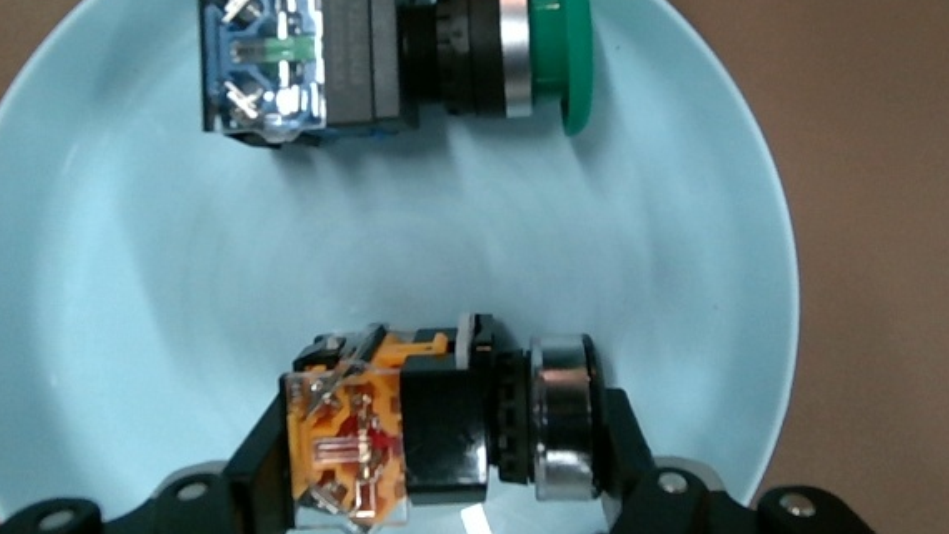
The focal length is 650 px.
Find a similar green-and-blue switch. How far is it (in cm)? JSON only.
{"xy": [382, 54], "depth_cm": 12.5}
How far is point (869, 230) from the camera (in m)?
0.161
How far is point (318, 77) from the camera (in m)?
0.126
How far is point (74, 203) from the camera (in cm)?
14.9
